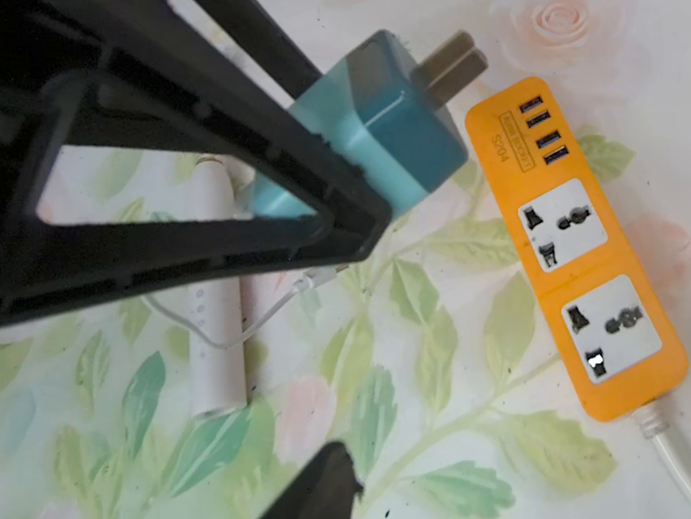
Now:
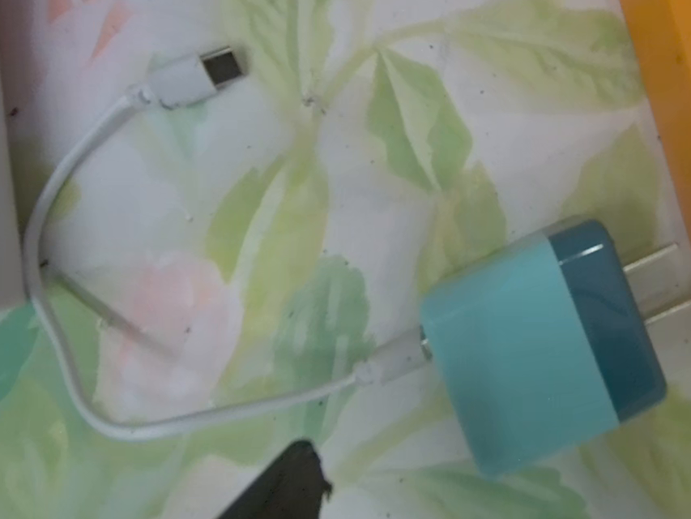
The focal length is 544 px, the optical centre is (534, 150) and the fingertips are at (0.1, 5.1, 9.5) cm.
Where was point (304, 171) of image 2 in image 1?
[362, 325]
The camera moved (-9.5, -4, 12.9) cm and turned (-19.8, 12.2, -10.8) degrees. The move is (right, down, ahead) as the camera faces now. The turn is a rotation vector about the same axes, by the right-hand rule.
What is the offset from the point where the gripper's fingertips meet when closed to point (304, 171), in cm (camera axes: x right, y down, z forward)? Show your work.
Same point in image 1: (362, 325)
Lens distortion: small
Corrected for the turn = (362, 325) rotated by (19.8, -12.2, 10.8) degrees = (219, 91)
Disparity in x = 219 - 304 = -85 px
Pixels from centre = 219 - 534 = -315 px
Depth = (focal length × move right - pixels from centre × move ahead) / disparity = (544 × (-9.5) - (-315) × 12.9) / (-85) = (-5168 - (-4063.5)) / (-85) = -1104.5 / (-85) = 13.0 cm
Right of the camera = (x - centre x) × depth / focal length = (304 - 534) × 13.0 / 544 = -5.5 cm
Down from the camera = (y - centre y) × depth / focal length = (171 - 150) × 13.0 / 544 = 0.5 cm
Offset = (right, down, depth) - fingertips = (-5.5, 0.5, 13.0) - (0.1, 5.1, 9.5) = (-5.6, -4.6, 3.5) cm
If I closed now, would that point be between the fingertips? no
